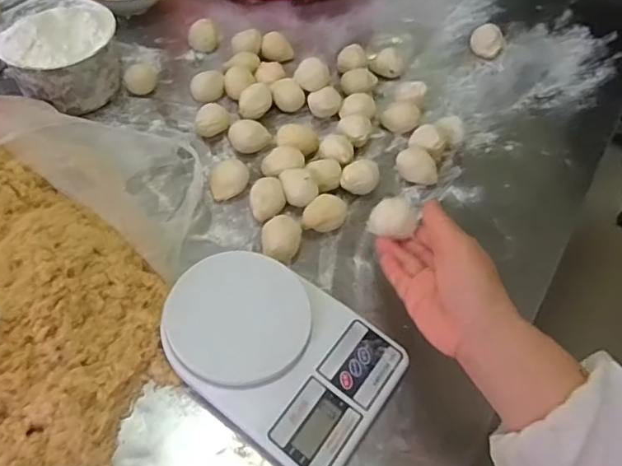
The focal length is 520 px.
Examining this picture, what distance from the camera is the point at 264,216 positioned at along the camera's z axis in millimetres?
585

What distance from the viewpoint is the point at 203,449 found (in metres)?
0.442

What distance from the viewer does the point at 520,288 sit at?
0.604m

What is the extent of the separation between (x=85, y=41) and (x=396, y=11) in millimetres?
510

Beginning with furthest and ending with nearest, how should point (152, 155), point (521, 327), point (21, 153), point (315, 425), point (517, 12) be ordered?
point (517, 12)
point (152, 155)
point (21, 153)
point (315, 425)
point (521, 327)

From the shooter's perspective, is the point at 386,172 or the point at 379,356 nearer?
the point at 379,356

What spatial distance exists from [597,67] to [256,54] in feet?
1.636

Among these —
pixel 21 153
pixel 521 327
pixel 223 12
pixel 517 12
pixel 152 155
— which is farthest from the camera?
pixel 517 12

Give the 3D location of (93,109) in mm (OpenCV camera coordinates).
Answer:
(-296, -168, 665)

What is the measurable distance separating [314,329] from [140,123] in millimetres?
376

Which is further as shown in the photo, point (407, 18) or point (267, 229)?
point (407, 18)

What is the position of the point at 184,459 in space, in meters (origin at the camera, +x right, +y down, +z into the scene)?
(-0.109, 0.193, 0.436)

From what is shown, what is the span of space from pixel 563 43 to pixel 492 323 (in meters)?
0.636

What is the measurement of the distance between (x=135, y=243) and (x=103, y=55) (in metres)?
0.280

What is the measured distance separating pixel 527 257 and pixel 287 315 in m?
0.291

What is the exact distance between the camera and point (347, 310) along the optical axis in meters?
0.514

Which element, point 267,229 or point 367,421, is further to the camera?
point 267,229

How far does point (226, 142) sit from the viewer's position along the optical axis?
652 millimetres

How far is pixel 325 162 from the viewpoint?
2.061 ft

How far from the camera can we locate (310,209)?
0.580 m

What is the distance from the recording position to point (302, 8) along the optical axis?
0.870 meters

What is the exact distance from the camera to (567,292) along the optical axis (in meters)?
1.462

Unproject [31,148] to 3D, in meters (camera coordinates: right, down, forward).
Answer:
(-0.299, -0.090, 0.516)
